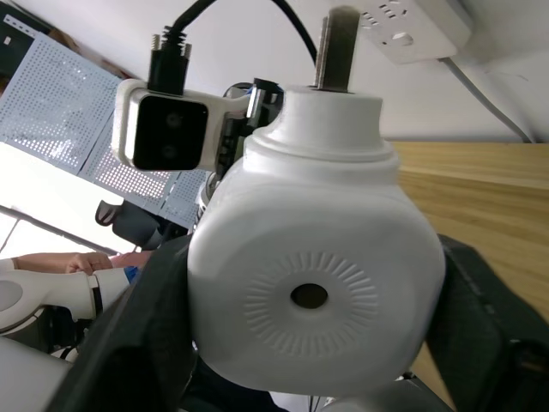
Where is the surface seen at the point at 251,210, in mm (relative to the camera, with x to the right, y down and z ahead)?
(-5, 1, 68)

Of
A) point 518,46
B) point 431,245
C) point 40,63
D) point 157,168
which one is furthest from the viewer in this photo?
point 40,63

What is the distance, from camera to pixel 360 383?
0.083 m

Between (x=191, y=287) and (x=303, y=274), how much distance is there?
2.5cm

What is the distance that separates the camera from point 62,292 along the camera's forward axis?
0.986ft

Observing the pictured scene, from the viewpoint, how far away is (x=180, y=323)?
0.073m

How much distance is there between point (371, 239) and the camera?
7.0 centimetres

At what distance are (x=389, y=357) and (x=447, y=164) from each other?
42.7 cm

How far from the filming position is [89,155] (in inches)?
48.27

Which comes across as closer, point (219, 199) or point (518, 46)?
point (219, 199)

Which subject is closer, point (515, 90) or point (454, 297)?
point (454, 297)

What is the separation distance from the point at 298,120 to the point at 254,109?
13.0 centimetres

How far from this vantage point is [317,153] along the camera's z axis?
0.072 metres

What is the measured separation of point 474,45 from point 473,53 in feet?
0.037

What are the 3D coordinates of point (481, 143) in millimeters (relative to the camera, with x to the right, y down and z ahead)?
(256, -76, 415)

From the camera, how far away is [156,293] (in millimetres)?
66

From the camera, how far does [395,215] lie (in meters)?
0.069

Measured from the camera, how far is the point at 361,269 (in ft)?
0.238

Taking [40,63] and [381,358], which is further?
[40,63]

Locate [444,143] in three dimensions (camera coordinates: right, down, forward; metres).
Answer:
(0.235, -0.084, 0.465)

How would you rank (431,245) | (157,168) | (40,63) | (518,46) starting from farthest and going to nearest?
(40,63) → (518,46) → (157,168) → (431,245)

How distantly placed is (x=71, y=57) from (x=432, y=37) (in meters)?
1.269
